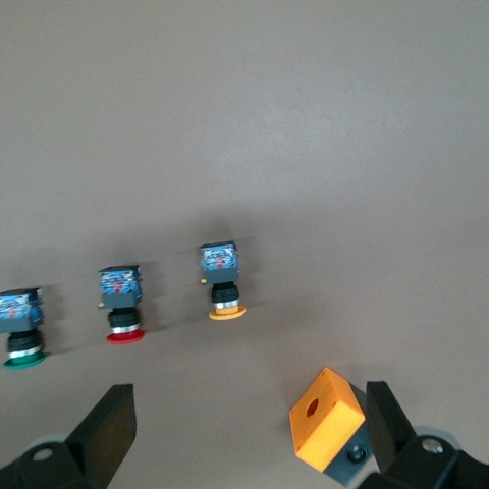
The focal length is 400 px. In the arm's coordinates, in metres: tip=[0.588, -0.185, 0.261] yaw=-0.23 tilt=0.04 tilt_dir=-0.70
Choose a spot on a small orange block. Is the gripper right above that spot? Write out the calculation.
Small orange block: pixel (327, 415)
Spot straight below the gripper: (254, 267)
Gap right in the picture ≈ 0.069 m
Gap up in the picture ≈ -0.134 m
Picture right, in the arm's axes = (cos(yaw), sin(yaw)) = (cos(-0.23), sin(-0.23)) = (0.974, -0.228)
Picture up, in the arm's axes = (-sin(yaw), cos(yaw)) = (0.228, 0.974)
Move = gap right × picture right + gap up × picture up = 0.069 × (0.974, -0.228) + (-0.134) × (0.228, 0.974) = (0.037, -0.146) m
Target = tip + move = (0.588, -0.185) + (0.037, -0.146) = (0.625, -0.331) m
Length of the move = √(0.037² + (-0.146)²) = 0.151 m
Lined up (within 0.02 m)? 0.151 ≥ 0.02, so no
